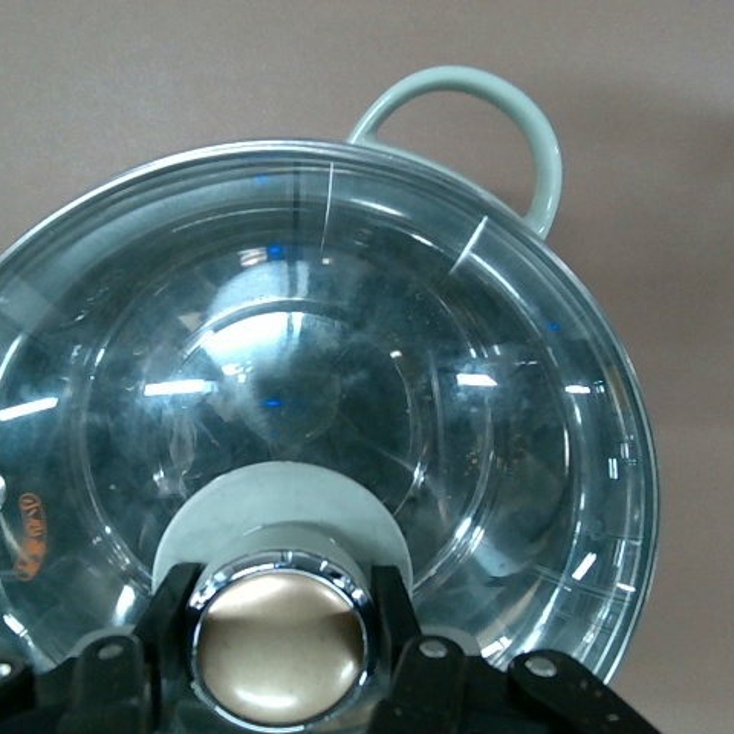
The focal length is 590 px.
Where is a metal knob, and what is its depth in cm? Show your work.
Pixel: (282, 650)
Edges: (222, 704), (337, 588)
Size in the image = sqrt((337 - 222)**2 + (704 - 588)**2) = 163 px
True size ~ 3.8 cm
Depth = focal length * true size / size in the image = 590 * 3.8 / 163 = 13.8 cm
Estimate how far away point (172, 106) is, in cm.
29.1
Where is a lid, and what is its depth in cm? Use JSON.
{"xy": [288, 350], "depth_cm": 21.6}
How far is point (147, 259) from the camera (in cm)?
19.1
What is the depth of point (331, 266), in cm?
20.6
